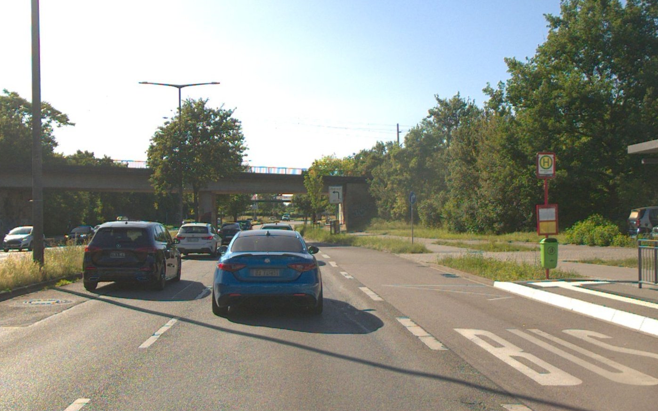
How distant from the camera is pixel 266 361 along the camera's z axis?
28.2 ft

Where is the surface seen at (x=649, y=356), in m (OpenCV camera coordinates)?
(3.88, 1.74, 9.30)

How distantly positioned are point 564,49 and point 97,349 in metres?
38.7

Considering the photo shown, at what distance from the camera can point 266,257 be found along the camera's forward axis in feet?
38.9

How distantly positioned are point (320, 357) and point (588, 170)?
32383 mm

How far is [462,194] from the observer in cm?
5241

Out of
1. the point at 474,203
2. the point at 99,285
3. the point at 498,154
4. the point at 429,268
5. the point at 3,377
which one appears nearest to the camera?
the point at 3,377

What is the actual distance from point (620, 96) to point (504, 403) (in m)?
35.6

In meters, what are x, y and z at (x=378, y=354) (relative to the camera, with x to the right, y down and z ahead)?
(0.61, 1.74, 9.25)

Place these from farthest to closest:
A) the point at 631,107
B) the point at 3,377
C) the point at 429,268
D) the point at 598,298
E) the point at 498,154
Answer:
the point at 498,154 → the point at 631,107 → the point at 429,268 → the point at 598,298 → the point at 3,377

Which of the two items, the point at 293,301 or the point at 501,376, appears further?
the point at 293,301

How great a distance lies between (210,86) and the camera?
60.8 m

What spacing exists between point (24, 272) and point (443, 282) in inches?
424

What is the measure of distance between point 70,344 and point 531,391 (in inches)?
231

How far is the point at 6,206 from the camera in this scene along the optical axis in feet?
213

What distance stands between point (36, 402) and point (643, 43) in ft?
129

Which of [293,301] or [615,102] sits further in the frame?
[615,102]

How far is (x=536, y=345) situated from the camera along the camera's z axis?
1007 cm

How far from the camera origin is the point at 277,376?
25.1ft

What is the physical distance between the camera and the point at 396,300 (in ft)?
51.9

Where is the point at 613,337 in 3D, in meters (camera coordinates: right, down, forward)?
(4.01, 1.78, 10.82)

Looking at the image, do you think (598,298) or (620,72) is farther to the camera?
(620,72)

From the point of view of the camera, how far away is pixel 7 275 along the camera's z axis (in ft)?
52.9
